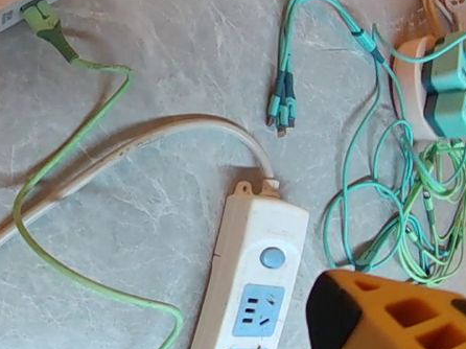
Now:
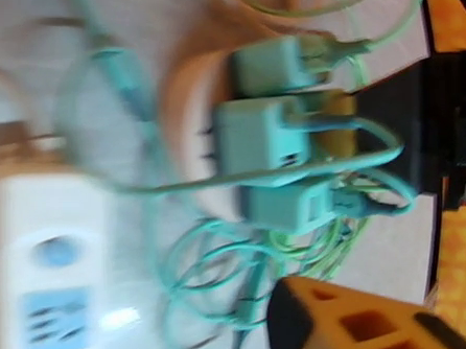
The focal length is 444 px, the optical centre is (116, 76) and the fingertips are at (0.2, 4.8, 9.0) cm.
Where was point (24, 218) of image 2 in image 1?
[259, 229]
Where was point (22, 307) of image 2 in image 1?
[243, 294]
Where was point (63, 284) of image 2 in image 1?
[269, 282]
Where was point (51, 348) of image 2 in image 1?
[251, 330]
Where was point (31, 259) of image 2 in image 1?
[257, 259]
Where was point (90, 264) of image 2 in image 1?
[287, 272]
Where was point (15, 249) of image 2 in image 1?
[250, 250]
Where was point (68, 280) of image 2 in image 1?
[272, 280]
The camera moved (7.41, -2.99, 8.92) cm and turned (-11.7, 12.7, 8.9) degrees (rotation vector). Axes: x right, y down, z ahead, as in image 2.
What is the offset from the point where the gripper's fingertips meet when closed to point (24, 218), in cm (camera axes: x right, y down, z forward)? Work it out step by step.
Match in image 1: (259, 229)
Lens distortion: too large to triangulate
Estimated depth ≈ 17.0 cm
Right of the camera ≈ -3.7 cm
Down from the camera ≈ 5.8 cm
From the fingertips = (right, down, depth) - fingertips = (-3.7, 5.8, 17.0) - (0.2, 4.8, 9.0) = (-3.9, 1.0, 8.0) cm
Would closing now pinch that exact spot? no
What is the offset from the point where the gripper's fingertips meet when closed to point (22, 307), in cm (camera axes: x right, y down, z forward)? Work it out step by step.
Match in image 1: (243, 294)
Lens distortion: too large to triangulate
Estimated depth ≈ 16.4 cm
Right of the camera ≈ -4.0 cm
Down from the camera ≈ 9.7 cm
From the fingertips = (right, down, depth) - fingertips = (-4.0, 9.7, 16.4) - (0.2, 4.8, 9.0) = (-4.2, 4.9, 7.4) cm
Would closing now pinch that exact spot? no
